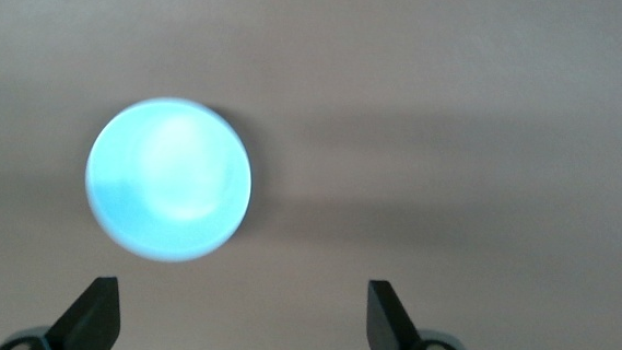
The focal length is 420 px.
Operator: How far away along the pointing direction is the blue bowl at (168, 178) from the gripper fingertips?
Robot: 18 cm.
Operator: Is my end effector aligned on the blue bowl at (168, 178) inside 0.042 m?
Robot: No.
